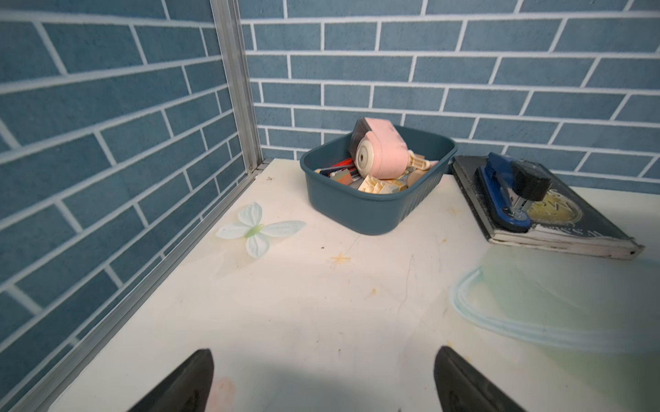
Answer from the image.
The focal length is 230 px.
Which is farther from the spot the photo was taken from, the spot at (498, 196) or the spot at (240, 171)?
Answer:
The spot at (240, 171).
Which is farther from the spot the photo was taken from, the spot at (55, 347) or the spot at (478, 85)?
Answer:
The spot at (478, 85).
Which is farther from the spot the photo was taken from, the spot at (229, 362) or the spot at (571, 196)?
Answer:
The spot at (571, 196).
